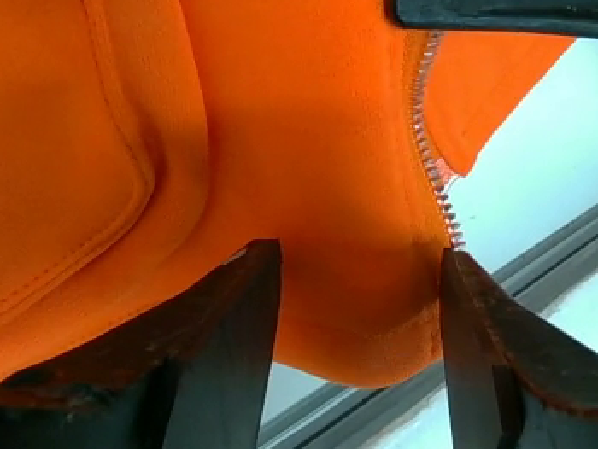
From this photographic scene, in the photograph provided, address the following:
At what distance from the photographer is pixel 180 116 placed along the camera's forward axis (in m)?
0.169

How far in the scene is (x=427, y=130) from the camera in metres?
0.244

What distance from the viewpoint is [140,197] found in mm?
180

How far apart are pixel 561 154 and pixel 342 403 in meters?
0.156

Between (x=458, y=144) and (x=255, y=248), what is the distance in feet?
0.459

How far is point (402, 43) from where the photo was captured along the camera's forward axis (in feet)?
0.414

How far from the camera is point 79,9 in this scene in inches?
6.31

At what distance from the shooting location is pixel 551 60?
27.8 centimetres

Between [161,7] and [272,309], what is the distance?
73mm

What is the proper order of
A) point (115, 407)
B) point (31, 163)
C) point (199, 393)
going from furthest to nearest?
point (31, 163) > point (199, 393) > point (115, 407)

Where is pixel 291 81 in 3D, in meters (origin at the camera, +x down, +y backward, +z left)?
(-0.030, -0.140, 0.001)

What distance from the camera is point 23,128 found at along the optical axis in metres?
0.164

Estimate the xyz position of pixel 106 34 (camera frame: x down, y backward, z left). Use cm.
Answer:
(-4.5, -16.1, 4.5)

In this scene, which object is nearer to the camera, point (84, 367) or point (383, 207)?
point (84, 367)

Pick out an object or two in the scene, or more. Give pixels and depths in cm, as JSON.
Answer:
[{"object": "hem", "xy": [332, 316], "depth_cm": 16.2}, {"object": "zipper teeth", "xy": [417, 110], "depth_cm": 13.5}]

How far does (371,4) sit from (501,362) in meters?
0.073

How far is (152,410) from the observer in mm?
76

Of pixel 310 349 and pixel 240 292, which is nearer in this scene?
pixel 240 292
